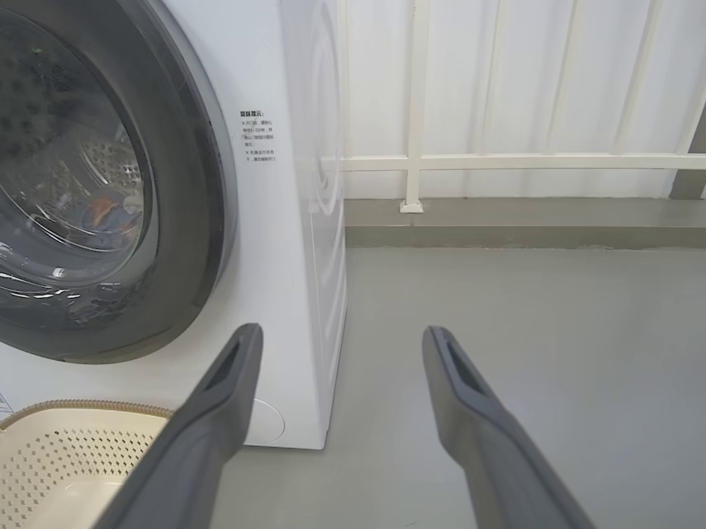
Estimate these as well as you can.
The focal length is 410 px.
Is point (691, 206) less than 2.8 m out from the lens? Write 1 for yes and 0 for no.
=> 1
Who's closer to the camera, point (50, 27) or point (694, 172)?
=> point (50, 27)
Can you tell how far point (537, 66) is from the camera in m? A rough figure will do. Leave out the unit.
=> 1.08
Which is farther out, point (677, 394) or point (225, 54)?
=> point (677, 394)
How far from point (691, 206) is point (677, 394) in m? A rough figure will do. Leave out the unit.
=> 0.83
Give the depth of point (357, 21) relative to the camera. Use m. A rough figure will do. Leave out the unit.
=> 1.02
